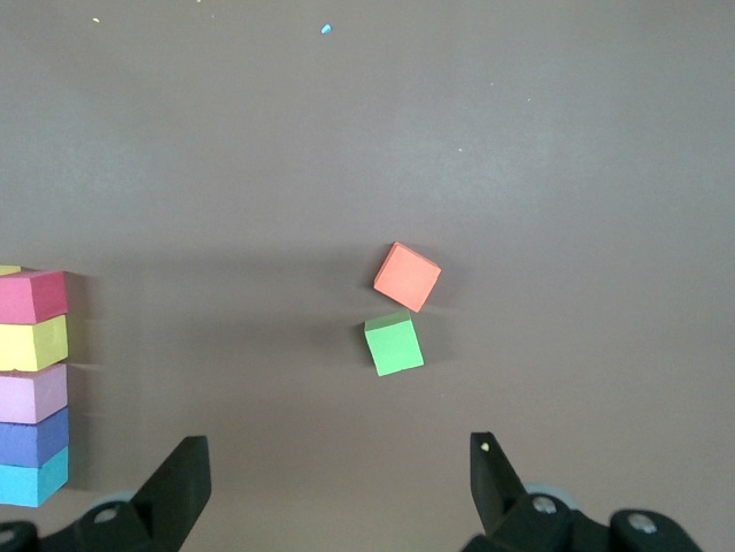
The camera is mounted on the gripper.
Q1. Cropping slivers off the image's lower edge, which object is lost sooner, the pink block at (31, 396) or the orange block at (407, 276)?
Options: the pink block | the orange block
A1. the pink block

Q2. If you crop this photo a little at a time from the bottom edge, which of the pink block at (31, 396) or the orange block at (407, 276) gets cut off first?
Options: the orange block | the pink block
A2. the pink block

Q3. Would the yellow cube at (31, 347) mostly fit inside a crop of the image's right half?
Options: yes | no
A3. no

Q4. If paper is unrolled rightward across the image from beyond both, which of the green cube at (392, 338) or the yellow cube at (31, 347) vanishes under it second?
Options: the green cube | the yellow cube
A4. the green cube

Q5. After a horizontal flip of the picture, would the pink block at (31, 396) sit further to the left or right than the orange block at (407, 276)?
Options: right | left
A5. right

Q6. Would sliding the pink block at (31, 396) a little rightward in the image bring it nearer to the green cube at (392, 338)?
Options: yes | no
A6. yes

